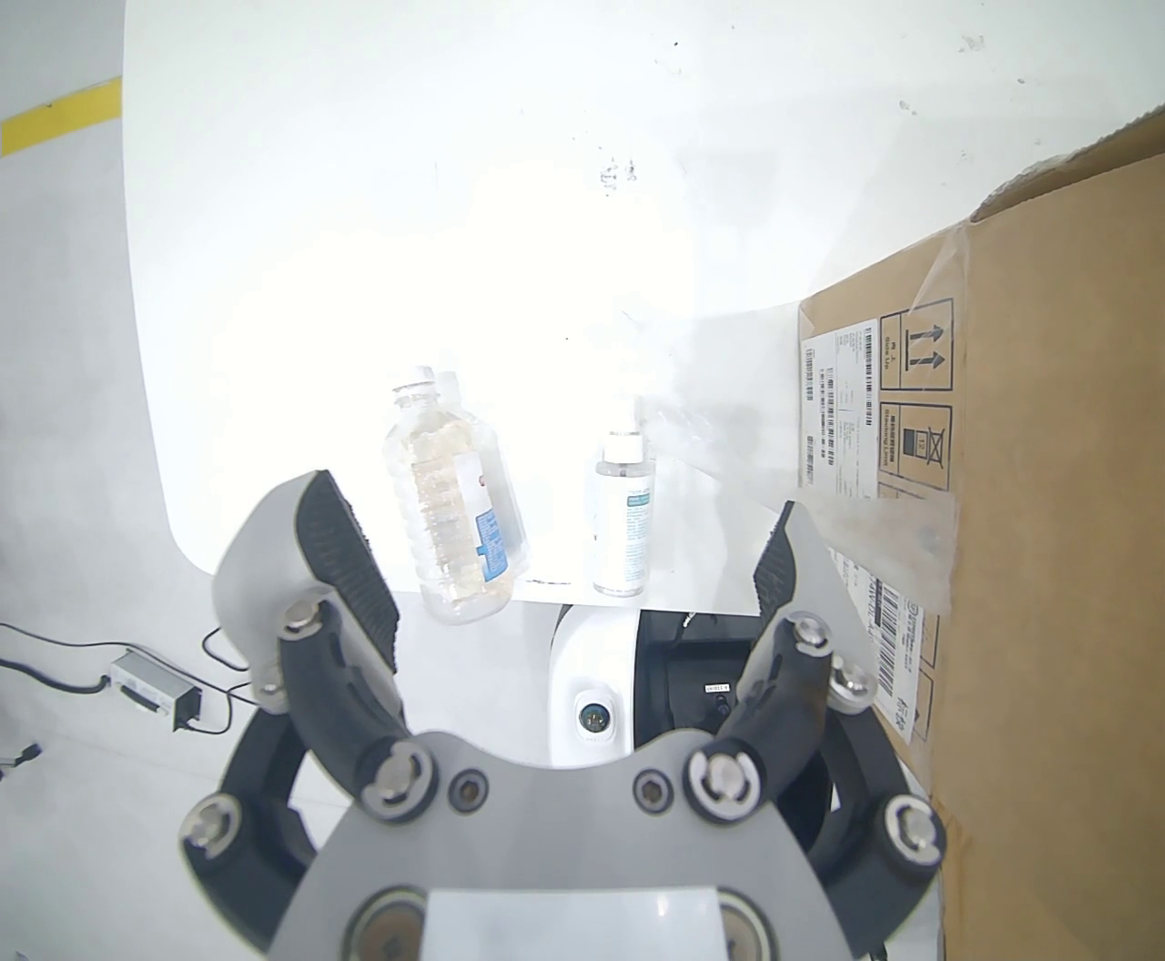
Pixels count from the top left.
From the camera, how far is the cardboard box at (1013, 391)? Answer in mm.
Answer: Approximately 117 mm.
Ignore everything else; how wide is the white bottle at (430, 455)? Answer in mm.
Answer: Approximately 58 mm.
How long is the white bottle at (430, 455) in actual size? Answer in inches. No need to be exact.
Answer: Approximately 7 in.
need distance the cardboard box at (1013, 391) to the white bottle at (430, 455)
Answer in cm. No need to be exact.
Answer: Approximately 27 cm.
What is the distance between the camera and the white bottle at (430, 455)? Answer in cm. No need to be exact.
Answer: Approximately 28 cm.
